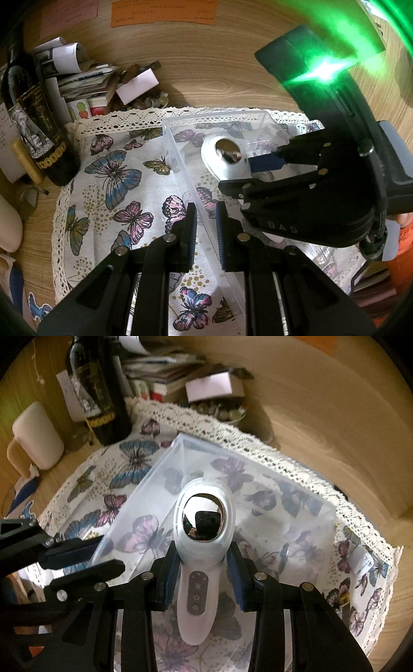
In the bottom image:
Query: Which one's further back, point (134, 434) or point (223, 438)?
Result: Point (134, 434)
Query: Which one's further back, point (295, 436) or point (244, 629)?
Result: Point (295, 436)
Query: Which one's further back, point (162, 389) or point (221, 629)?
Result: Point (162, 389)
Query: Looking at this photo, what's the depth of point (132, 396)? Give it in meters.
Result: Approx. 0.191 m
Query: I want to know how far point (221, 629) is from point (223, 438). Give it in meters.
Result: Approx. 0.215 m
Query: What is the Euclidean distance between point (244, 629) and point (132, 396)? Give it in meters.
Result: Approx. 0.339 m
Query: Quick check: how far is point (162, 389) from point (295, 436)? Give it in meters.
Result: Approx. 0.218 m
